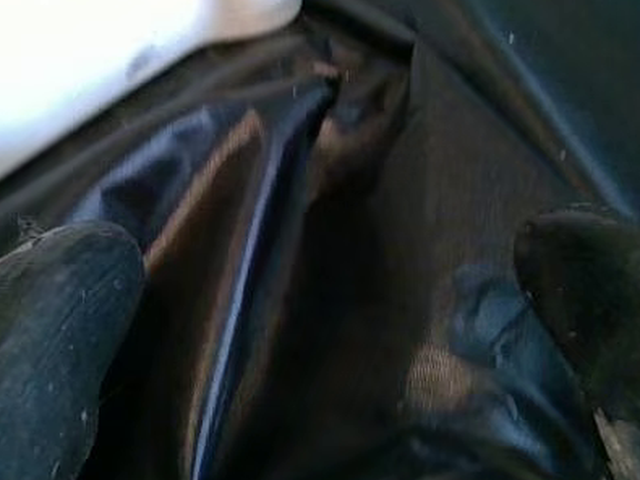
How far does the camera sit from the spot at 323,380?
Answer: 10 cm
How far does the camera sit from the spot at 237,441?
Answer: 10 cm
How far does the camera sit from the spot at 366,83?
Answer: 16 cm
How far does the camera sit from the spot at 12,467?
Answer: 6 cm
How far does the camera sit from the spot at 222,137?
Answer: 13 cm
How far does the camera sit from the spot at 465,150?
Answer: 14 cm
